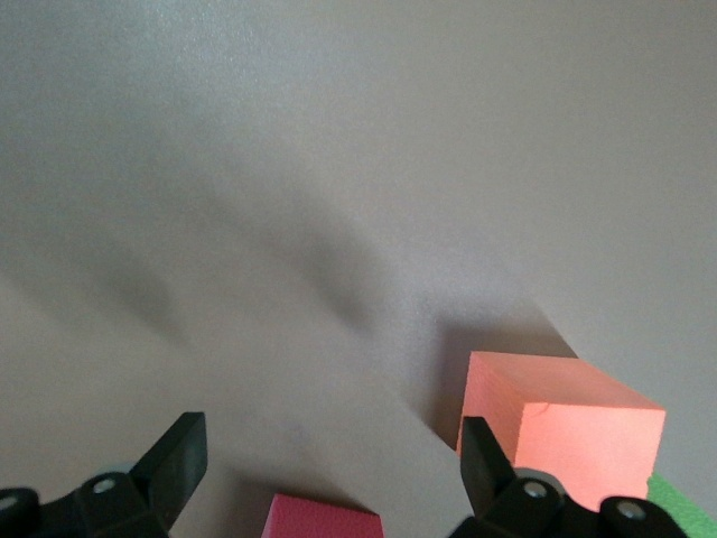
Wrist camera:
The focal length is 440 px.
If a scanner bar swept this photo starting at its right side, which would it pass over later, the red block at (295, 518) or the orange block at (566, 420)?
The red block.
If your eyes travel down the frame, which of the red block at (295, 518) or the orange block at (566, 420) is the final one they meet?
The red block.
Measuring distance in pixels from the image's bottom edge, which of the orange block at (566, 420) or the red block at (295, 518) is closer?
The red block.
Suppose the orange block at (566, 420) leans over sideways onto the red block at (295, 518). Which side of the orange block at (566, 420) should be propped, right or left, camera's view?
Left.
